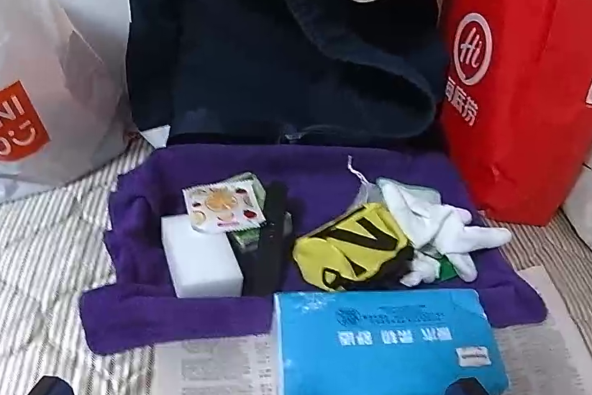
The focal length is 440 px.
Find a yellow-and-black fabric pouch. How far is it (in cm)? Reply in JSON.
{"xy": [353, 252], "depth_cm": 37.9}
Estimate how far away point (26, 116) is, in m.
0.374
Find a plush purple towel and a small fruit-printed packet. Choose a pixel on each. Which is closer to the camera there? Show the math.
Plush purple towel: at (137, 320), depth ≈ 32.3 cm
Small fruit-printed packet: at (220, 205), depth ≈ 39.2 cm
Comparison: 32.3 < 39.2
Closer to the camera: plush purple towel
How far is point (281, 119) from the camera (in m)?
0.481
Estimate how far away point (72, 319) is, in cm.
35.3
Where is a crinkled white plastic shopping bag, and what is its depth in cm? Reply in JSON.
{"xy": [1, 79], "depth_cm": 32.6}
